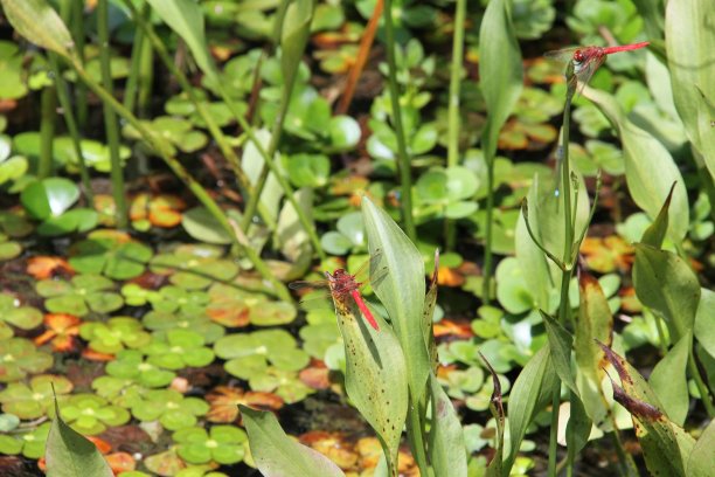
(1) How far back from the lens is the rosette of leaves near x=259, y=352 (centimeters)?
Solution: 109.9 cm
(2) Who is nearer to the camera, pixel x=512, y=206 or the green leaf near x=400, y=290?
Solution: The green leaf near x=400, y=290
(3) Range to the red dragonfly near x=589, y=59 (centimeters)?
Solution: 81.6 cm
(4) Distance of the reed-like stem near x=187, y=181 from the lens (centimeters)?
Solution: 109.6 cm
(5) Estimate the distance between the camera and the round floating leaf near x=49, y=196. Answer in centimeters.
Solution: 118.6 cm
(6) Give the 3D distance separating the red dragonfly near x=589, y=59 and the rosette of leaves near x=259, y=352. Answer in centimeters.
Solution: 36.2 cm
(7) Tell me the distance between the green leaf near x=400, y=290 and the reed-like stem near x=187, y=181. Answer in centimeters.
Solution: 27.4 cm
